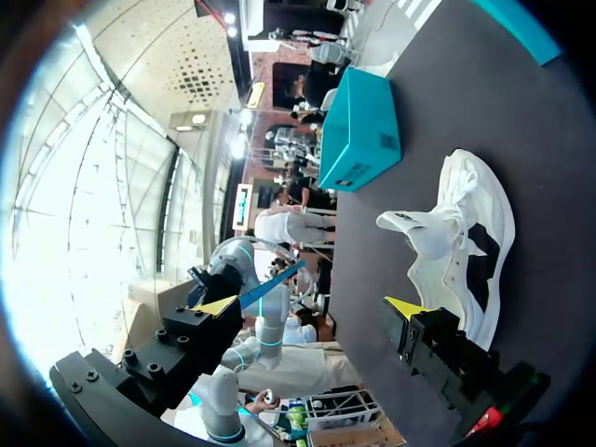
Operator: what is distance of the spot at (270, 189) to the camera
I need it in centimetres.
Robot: 634.4
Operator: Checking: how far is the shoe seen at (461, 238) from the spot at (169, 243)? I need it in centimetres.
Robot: 724.3
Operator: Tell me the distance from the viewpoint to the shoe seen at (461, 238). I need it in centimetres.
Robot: 16.0
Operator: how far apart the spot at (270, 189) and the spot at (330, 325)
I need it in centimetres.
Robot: 594.5
